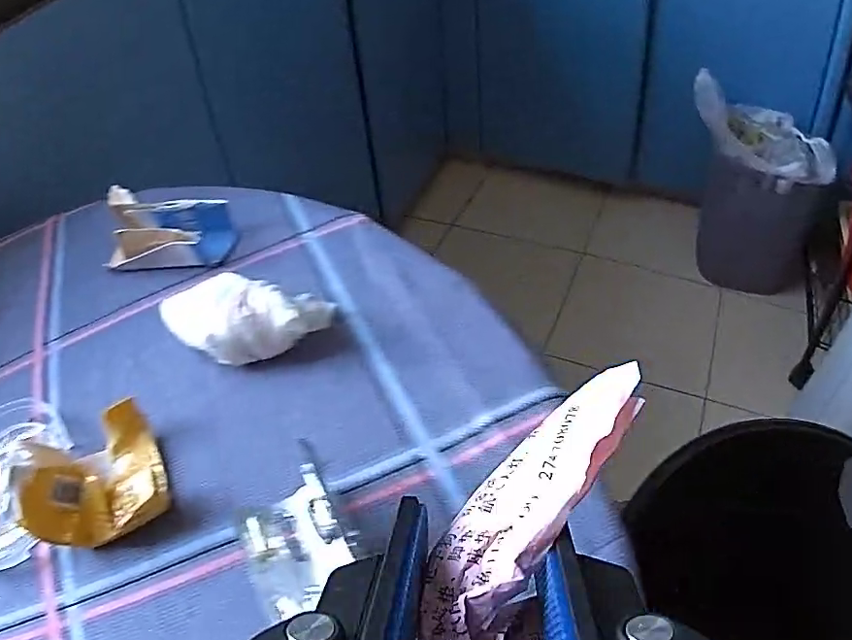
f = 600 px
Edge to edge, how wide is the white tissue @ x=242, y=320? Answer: 4.0 cm
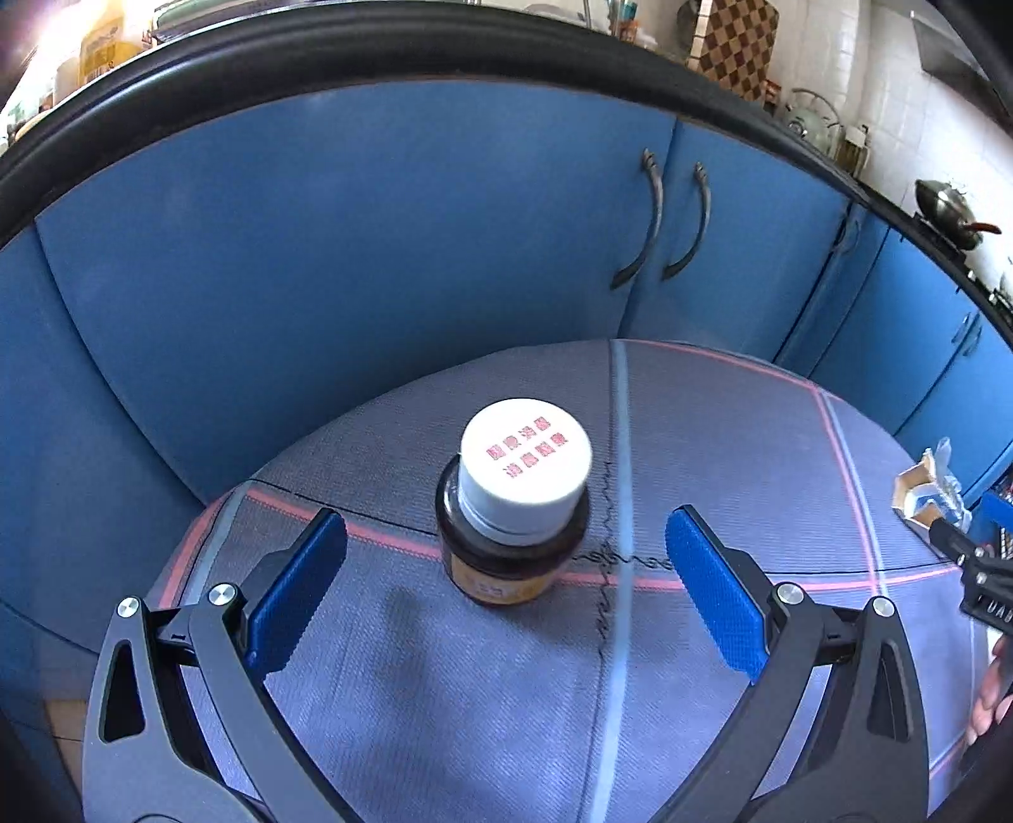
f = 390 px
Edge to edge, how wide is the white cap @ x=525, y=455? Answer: 2.9 cm
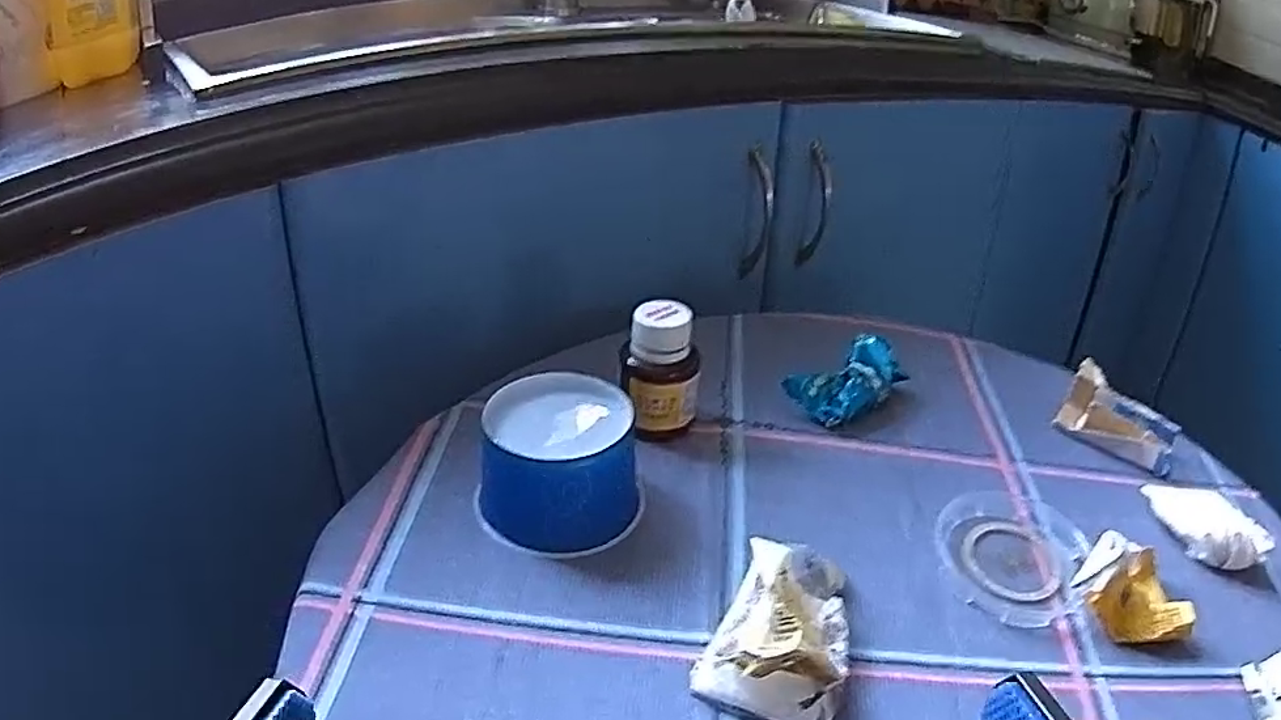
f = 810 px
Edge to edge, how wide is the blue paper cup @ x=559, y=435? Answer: 7.0 cm
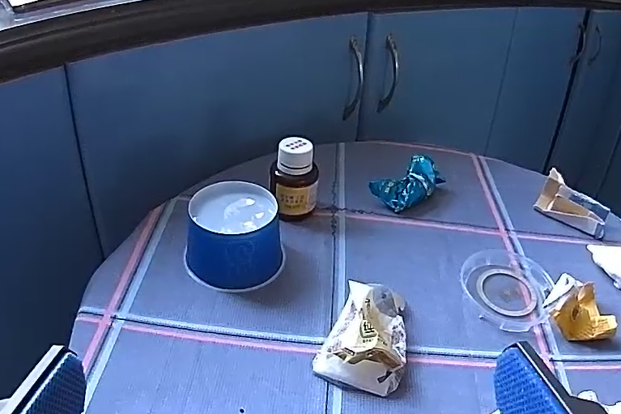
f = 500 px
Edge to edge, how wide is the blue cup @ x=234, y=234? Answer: 7.1 cm
